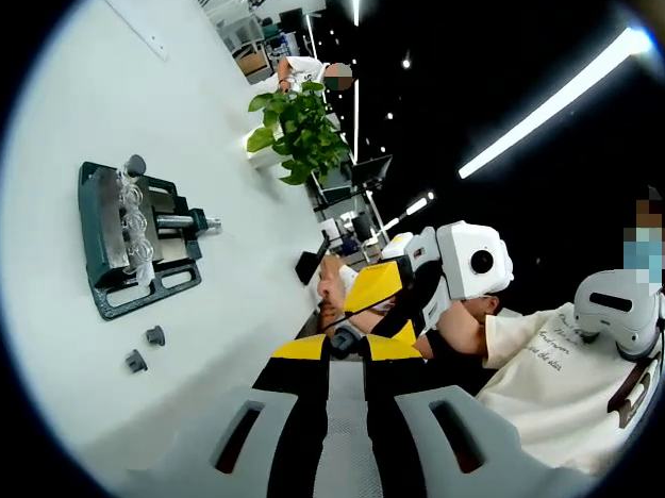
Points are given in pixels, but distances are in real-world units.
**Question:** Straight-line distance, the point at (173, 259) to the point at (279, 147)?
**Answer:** My estimate is 49cm.

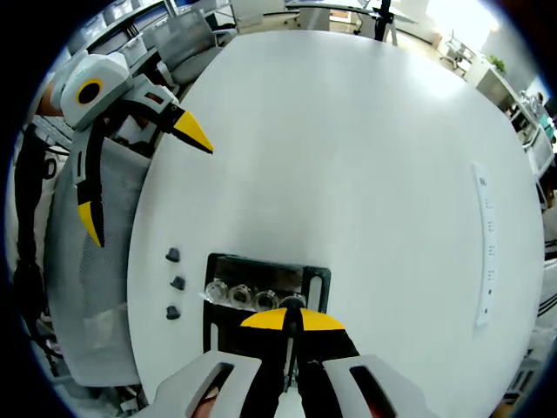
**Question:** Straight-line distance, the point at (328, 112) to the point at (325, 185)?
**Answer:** My estimate is 12cm.

